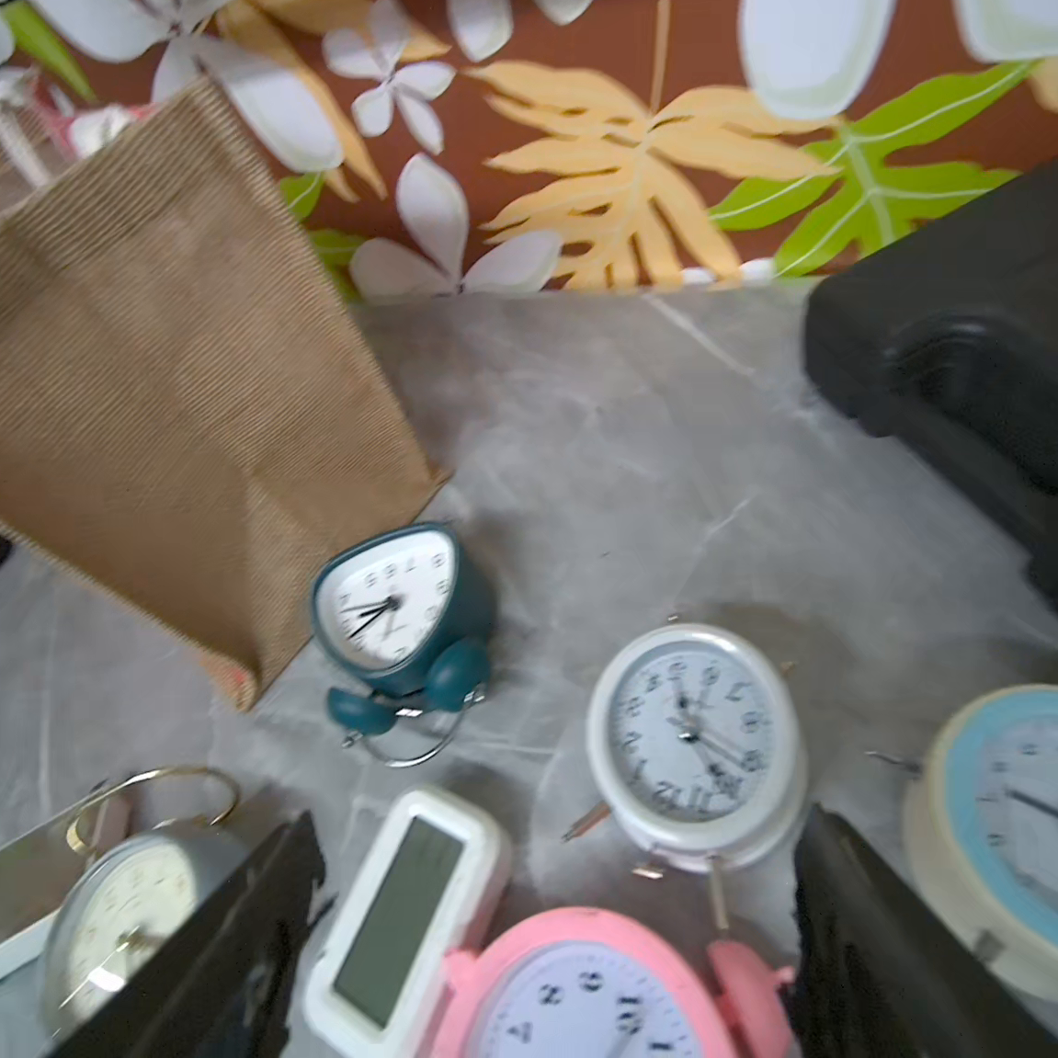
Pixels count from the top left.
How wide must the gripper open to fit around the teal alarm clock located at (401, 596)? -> 8.9 centimetres
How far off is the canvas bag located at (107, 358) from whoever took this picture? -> 26.2 centimetres
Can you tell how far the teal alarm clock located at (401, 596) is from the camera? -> 32.6 centimetres
